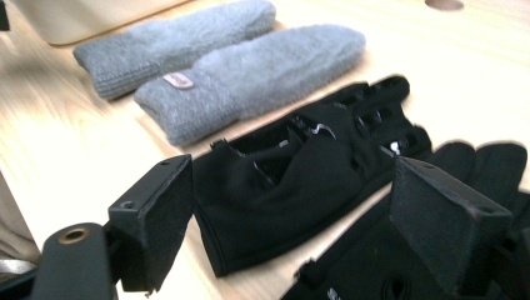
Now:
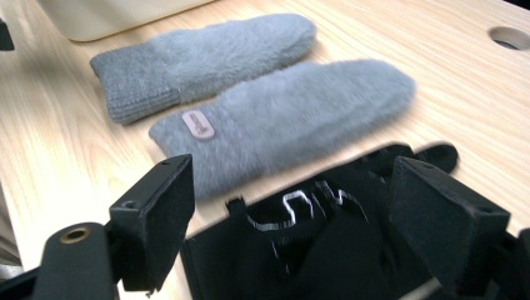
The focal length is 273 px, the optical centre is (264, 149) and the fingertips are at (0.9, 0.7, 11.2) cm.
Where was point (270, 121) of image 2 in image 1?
[241, 71]
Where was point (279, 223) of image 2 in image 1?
[260, 150]
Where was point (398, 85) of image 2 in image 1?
[350, 37]
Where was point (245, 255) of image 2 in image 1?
[231, 173]
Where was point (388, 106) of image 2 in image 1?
[343, 53]
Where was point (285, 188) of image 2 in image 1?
[261, 127]
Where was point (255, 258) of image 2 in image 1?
[240, 174]
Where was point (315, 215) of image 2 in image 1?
[292, 140]
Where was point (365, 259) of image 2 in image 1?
[339, 164]
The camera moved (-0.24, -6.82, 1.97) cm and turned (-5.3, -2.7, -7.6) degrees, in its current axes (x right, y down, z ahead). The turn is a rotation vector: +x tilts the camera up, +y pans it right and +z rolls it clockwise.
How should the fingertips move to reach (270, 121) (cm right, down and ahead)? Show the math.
Same point in image 1: (241, 71)
Lens distortion: small
With the camera's turn undone = (241, 71) rotated by (5.3, 2.7, 7.6) degrees = (266, 42)
Shift in y = 42 - 121 = -79 px
Pixels from centre = 42 - 149 = -107 px
Depth = (focal length · move down - pixels from centre · move ahead) / shift = (273 · (-6.82) - (-107) · 1.97) / (-79) = (-1861.86 - (-210.79)) / (-79) = -1651.07 / (-79) = 20.9 cm
Right of the camera = (x - centre x) · depth / focal length = (270 - 264) · 20.9 / 273 = 0.5 cm
Down from the camera = (y - centre y) · depth / focal length = (121 - 149) · 20.9 / 273 = -2.1 cm
Offset = (right, down, depth) - fingertips = (0.5, -2.1, 20.9) - (0.9, 0.7, 11.2) = (-0.4, -2.8, 9.7) cm
Would closing now pinch that exact spot? no
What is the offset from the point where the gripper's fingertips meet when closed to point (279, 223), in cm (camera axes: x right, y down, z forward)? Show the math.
Same point in image 1: (260, 150)
Lens distortion: small
With the camera's turn undone = (260, 150) rotated by (5.3, 2.7, 7.6) degrees = (274, 125)
Shift in y = 125 - 223 = -98 px
Pixels from centre = 125 - 149 = -24 px
Depth = (focal length · move down - pixels from centre · move ahead) / shift = (273 · (-6.82) - (-24) · 1.97) / (-98) = (-1861.86 - (-47.28)) / (-98) = -1814.58 / (-98) = 18.5 cm
Right of the camera = (x - centre x) · depth / focal length = (279 - 264) · 18.5 / 273 = 1.0 cm
Down from the camera = (y - centre y) · depth / focal length = (223 - 149) · 18.5 / 273 = 5.0 cm
Offset = (right, down, depth) - fingertips = (1.0, 5.0, 18.5) - (0.9, 0.7, 11.2) = (0.1, 4.3, 7.3) cm
Would closing now pinch that exact spot? no
